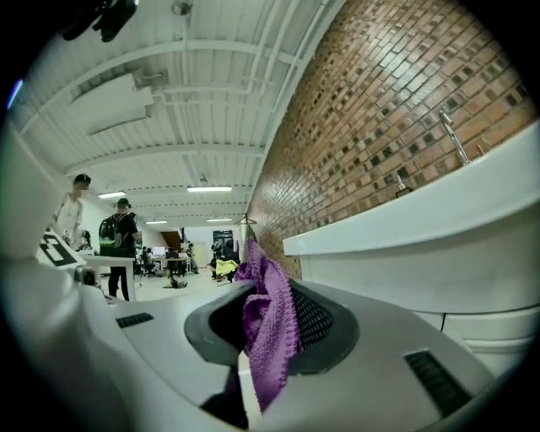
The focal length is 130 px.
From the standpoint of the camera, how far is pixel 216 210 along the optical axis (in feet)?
14.079

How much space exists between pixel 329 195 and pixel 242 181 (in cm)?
324.9

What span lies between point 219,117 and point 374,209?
8.178 feet

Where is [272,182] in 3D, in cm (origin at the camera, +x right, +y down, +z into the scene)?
(-0.4, -55.0, 200.8)

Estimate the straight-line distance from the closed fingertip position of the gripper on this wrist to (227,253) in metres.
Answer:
3.116

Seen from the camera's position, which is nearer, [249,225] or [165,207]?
[249,225]

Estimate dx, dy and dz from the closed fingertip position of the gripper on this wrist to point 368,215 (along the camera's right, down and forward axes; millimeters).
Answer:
(125, -55, 29)

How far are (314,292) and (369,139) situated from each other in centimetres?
79.1

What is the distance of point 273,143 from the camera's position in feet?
6.128

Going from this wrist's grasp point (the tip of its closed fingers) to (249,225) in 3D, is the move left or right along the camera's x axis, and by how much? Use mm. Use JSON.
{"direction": "left", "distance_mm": 405}

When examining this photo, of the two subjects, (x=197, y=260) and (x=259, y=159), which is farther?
(x=197, y=260)

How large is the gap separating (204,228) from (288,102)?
15.142 ft

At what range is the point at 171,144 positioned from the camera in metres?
1.936

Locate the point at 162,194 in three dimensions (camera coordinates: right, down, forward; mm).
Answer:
(-3242, -659, 3041)

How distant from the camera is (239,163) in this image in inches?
113.70

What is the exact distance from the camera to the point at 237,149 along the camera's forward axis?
2369mm

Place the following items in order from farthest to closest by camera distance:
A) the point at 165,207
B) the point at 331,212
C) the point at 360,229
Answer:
the point at 165,207 > the point at 331,212 > the point at 360,229

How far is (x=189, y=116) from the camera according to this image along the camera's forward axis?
58.94 inches

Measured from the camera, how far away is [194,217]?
417.3cm

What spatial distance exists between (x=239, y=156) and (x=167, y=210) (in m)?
3.249

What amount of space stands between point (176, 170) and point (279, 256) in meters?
3.110

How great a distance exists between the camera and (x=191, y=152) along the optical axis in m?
2.078

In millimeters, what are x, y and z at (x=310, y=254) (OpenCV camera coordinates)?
(80, 79, 253)

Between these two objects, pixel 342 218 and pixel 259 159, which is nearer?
pixel 342 218

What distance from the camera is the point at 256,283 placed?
93mm

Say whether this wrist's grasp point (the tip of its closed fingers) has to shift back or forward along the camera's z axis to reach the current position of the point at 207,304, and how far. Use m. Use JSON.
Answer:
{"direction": "back", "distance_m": 0.048}

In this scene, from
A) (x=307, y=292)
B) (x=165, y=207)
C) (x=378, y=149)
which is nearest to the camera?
(x=307, y=292)
